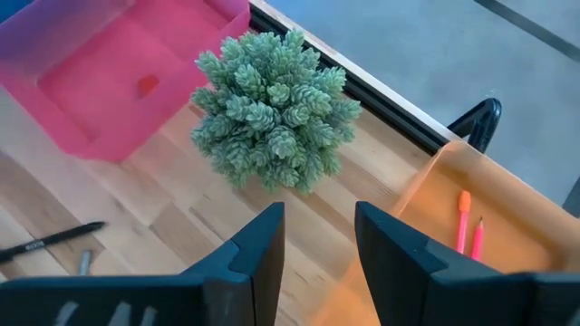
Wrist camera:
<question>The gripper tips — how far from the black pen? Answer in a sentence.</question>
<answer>The black pen is 33.1 cm away.</answer>
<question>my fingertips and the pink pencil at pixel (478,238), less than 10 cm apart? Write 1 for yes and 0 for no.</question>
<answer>0</answer>
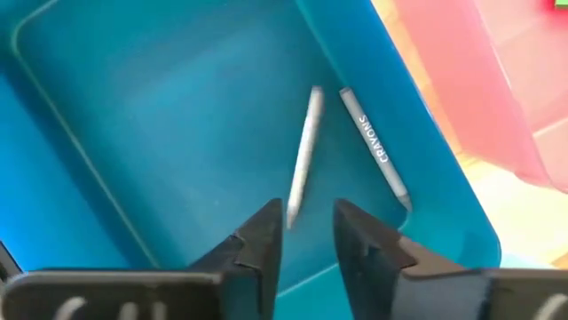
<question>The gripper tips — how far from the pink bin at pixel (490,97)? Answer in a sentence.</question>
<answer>The pink bin at pixel (490,97) is 10.2 cm away.</answer>
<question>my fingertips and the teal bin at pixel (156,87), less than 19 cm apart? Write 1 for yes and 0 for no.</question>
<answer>1</answer>
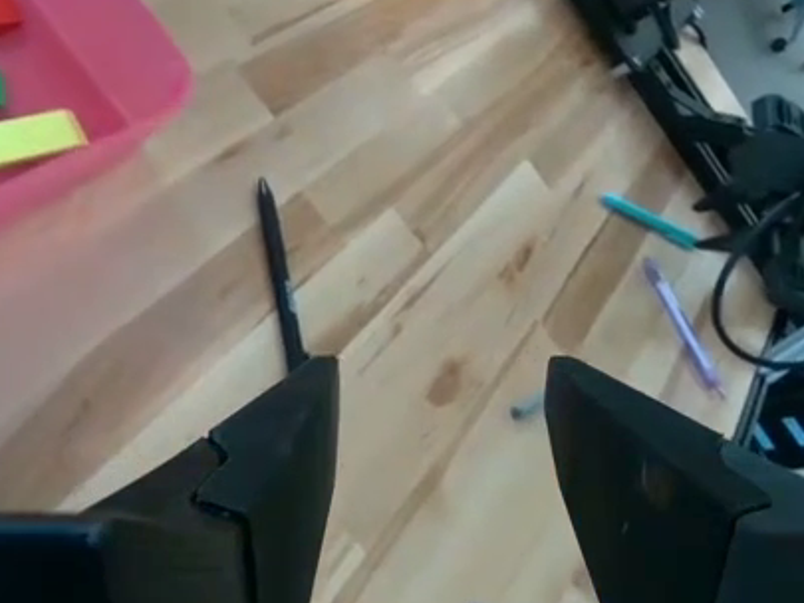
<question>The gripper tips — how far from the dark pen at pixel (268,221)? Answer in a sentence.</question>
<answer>The dark pen at pixel (268,221) is 27.7 cm away.</answer>
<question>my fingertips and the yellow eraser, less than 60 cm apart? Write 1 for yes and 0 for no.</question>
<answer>1</answer>
